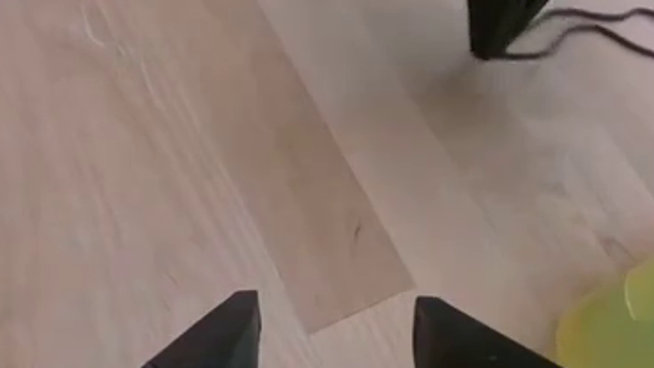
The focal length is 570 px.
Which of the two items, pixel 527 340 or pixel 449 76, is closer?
pixel 527 340

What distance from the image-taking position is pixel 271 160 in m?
0.223

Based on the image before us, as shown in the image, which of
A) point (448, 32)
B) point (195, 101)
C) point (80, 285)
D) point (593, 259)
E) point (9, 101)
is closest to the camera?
point (80, 285)

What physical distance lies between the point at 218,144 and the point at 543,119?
15.9 cm

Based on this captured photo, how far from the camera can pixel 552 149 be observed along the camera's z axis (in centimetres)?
27.4

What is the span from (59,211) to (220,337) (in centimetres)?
13.0

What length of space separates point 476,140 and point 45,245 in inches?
7.18

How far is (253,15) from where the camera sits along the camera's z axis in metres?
0.258

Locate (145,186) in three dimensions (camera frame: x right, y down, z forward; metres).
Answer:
(-0.065, 0.001, 0.201)

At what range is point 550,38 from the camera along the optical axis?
315mm

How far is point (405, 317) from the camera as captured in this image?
20.8 centimetres

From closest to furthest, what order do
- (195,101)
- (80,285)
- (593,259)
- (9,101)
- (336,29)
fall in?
(80,285) → (9,101) → (195,101) → (593,259) → (336,29)

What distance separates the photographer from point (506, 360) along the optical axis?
0.078 m

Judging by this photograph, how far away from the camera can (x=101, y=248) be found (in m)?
0.185

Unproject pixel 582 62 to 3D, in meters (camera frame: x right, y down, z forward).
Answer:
(0.134, -0.063, 0.314)

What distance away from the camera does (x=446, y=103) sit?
26.8 centimetres

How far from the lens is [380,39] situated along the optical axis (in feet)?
0.902

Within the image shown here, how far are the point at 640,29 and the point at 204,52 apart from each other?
25.7 centimetres

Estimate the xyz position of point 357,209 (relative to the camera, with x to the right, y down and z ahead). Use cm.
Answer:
(1.2, 1.0, 22.4)

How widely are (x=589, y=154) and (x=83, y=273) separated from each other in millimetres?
230

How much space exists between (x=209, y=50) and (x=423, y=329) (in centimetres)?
17.6

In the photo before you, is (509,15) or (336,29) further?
(336,29)

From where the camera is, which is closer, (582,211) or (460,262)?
(460,262)
